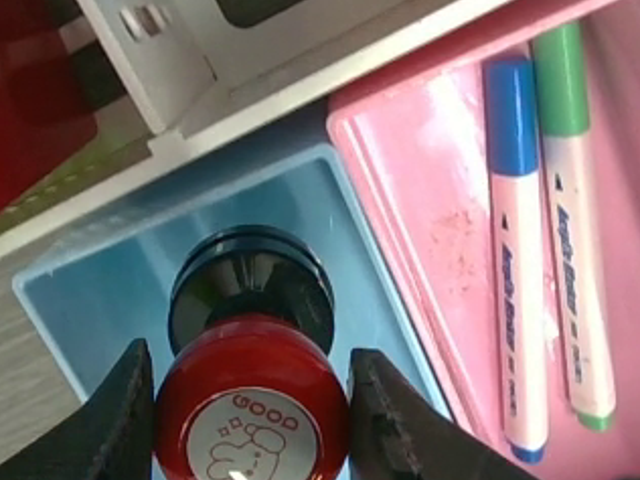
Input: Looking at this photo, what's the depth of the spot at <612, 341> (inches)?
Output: 9.7
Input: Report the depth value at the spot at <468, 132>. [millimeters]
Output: 225
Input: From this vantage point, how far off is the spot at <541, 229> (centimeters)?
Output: 22.9
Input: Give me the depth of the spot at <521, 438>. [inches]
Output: 9.6
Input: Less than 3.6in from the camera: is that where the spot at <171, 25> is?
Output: no
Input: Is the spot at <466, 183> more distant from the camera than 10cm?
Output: yes
